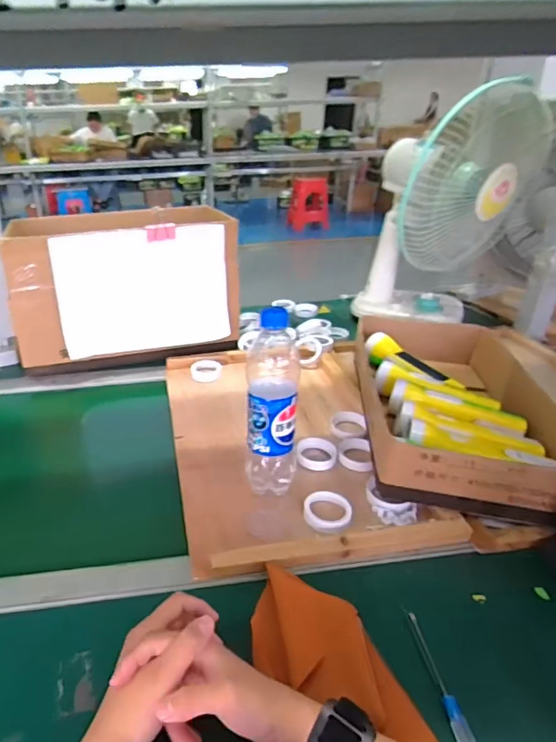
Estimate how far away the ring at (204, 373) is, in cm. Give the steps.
Edges: (189, 369), (222, 369)
Actual span: about 5.9 cm
Span in pixels = 222 - 189 = 33 px
Focal length: about 480 px
Distance from the camera = focal length * actual span / span in pixels = 480 * 5.9 / 33 = 85.8 cm
